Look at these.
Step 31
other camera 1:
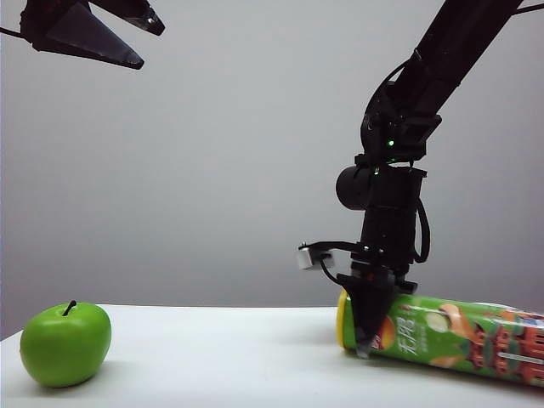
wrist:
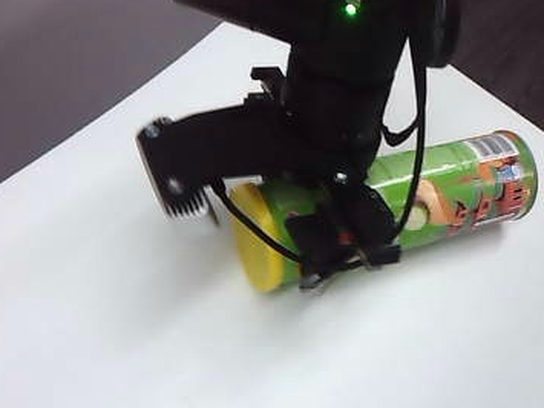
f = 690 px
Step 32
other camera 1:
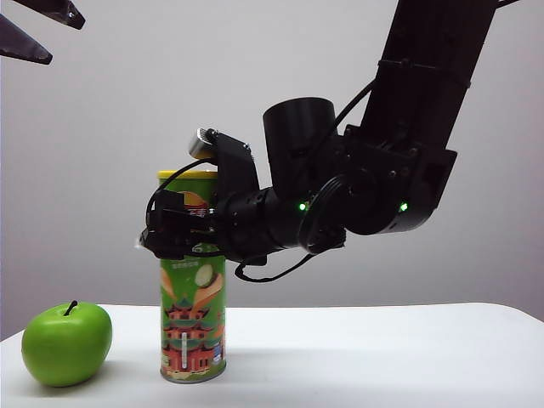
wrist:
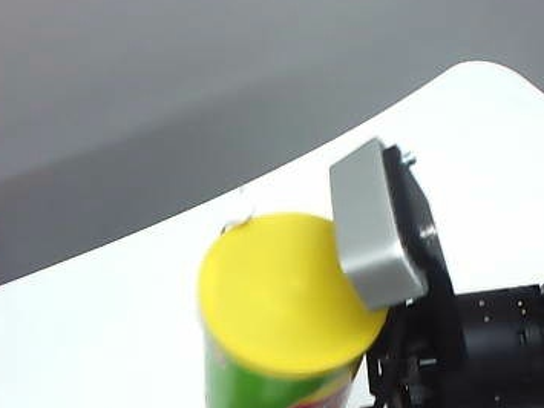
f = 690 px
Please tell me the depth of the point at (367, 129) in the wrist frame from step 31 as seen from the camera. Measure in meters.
About 0.36 metres from the camera.
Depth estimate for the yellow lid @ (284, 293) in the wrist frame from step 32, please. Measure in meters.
Close to 0.24 metres.
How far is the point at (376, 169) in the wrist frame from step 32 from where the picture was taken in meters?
Around 0.24 metres.
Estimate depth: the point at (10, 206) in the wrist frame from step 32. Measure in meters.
That's 0.91 metres.
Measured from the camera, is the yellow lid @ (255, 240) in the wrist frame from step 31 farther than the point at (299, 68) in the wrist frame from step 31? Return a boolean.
True
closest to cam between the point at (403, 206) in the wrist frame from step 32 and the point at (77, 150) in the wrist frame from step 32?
The nearer one is the point at (403, 206) in the wrist frame from step 32.
